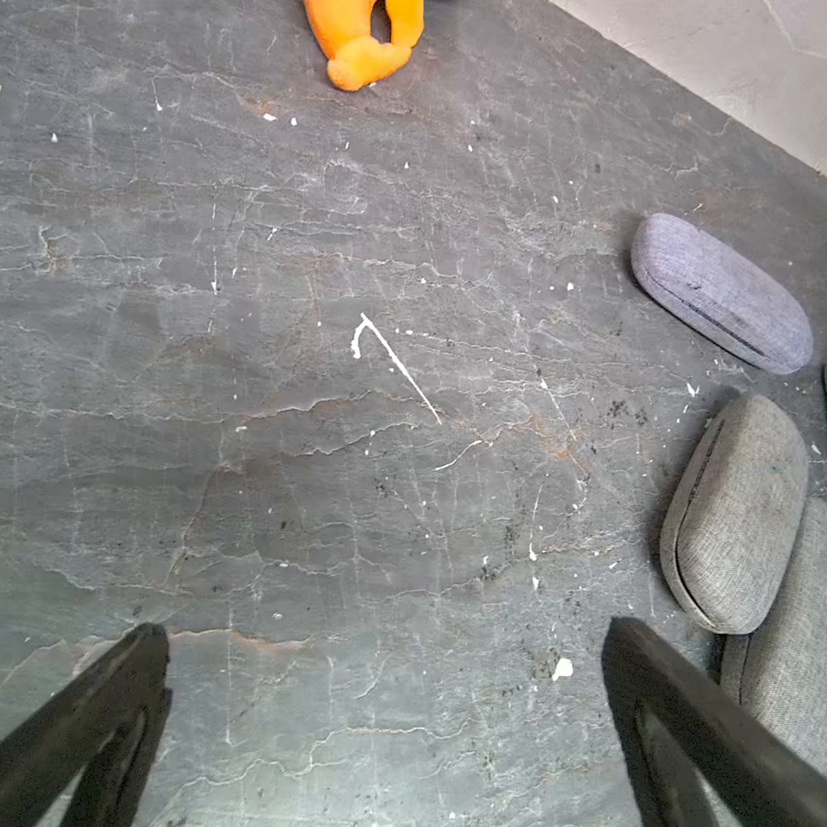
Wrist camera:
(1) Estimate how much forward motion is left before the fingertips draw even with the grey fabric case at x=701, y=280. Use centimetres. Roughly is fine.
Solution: 25 centimeters.
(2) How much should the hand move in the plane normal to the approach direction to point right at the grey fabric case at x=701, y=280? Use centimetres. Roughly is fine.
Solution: 21 centimeters to the right, then 1 centimeter up.
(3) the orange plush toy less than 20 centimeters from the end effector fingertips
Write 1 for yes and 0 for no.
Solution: 0
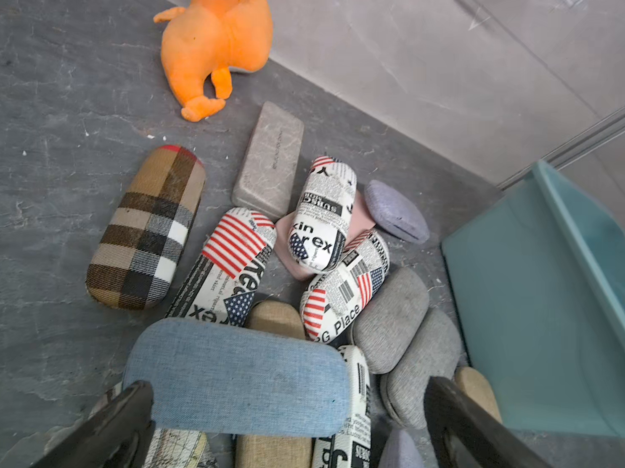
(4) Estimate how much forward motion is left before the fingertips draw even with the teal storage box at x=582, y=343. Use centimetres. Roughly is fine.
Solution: 14 centimeters.
